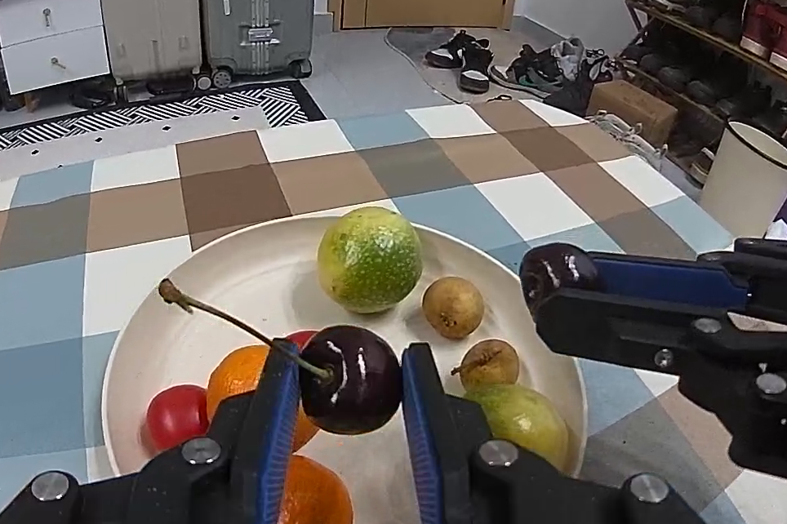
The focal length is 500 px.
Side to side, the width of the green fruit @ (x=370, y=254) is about 67 millimeters.
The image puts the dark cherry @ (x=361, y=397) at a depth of 133 millimeters.
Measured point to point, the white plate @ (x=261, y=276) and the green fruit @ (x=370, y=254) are 89 millimeters apart.
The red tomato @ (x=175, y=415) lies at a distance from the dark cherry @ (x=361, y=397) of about 137 millimeters.
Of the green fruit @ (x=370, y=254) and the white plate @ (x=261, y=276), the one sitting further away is the white plate.
